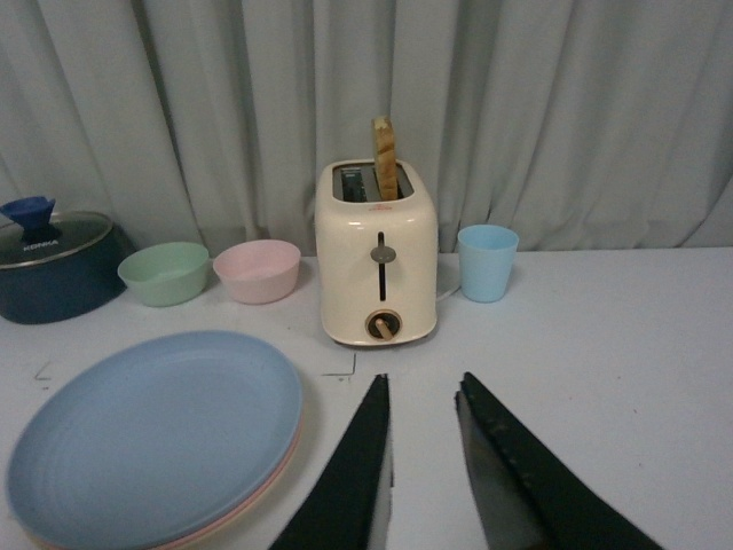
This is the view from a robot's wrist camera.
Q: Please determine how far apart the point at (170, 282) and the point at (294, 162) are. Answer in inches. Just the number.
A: 9.1
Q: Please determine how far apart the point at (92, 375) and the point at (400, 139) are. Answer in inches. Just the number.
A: 17.6
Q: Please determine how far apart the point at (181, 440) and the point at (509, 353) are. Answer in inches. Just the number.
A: 13.7
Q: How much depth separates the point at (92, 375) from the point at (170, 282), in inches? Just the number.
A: 6.2
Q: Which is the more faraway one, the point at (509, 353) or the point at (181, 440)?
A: point at (509, 353)
